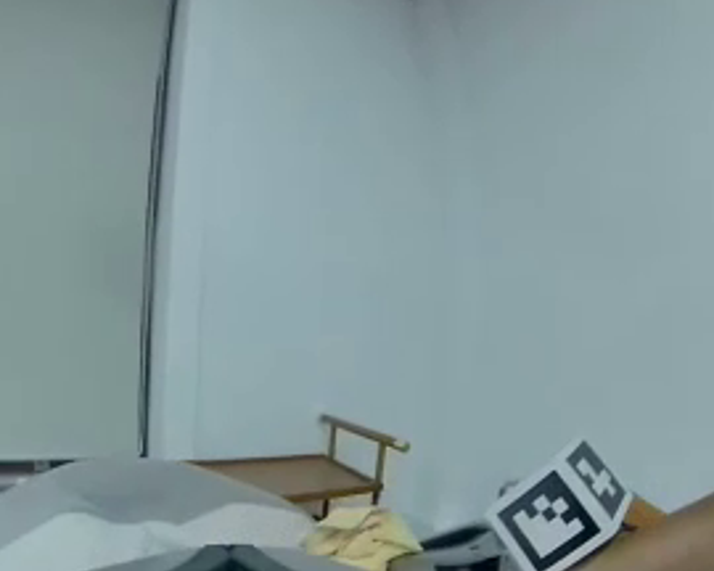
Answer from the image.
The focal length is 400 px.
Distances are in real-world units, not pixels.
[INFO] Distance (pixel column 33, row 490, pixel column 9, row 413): 73.8 centimeters.
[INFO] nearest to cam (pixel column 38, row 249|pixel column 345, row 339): Pixel column 38, row 249.
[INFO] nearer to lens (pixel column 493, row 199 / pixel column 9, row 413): Pixel column 9, row 413.
